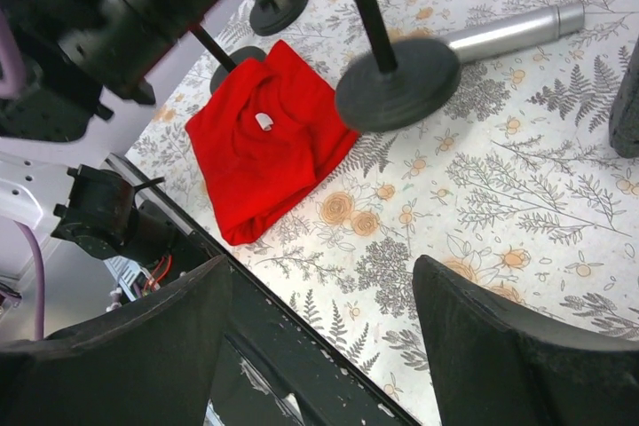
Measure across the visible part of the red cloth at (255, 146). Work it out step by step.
Actual span ≈ 20.6 cm
Edge pixels: (207, 192), (324, 81)
Span in the image = √((324 - 207)² + (192 - 81)²) = 161 px
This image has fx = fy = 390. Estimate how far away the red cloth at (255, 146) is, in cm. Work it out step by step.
Distance = focal length × actual span / span in the image = 390 × 20.6 / 161 = 49.9 cm
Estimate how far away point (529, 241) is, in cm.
31.4
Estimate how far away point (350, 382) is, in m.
0.34
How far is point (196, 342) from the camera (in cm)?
11.0
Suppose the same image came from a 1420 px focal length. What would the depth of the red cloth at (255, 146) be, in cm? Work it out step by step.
Distance = focal length × actual span / span in the image = 1420 × 20.6 / 161 = 181.7 cm
